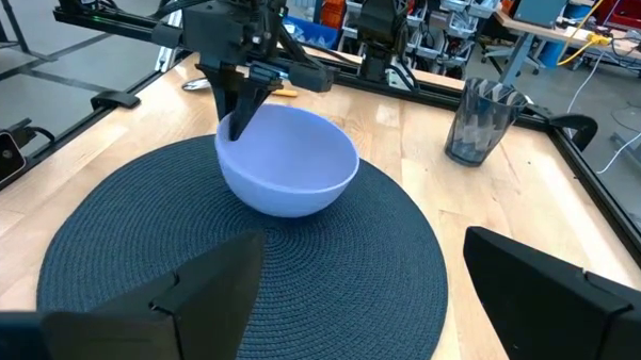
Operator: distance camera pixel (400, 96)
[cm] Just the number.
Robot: 67.9
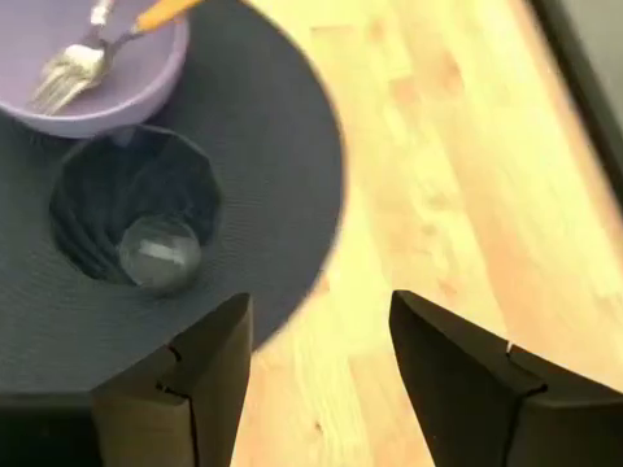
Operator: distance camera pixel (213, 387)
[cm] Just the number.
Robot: 6.7
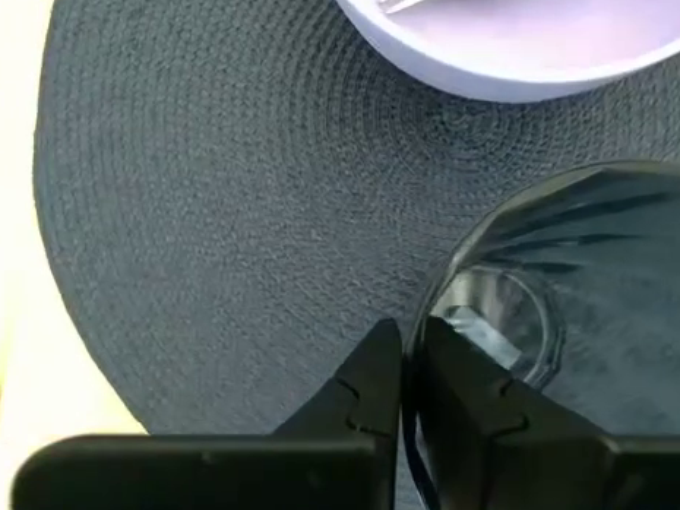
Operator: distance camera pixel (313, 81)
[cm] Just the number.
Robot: 19.5
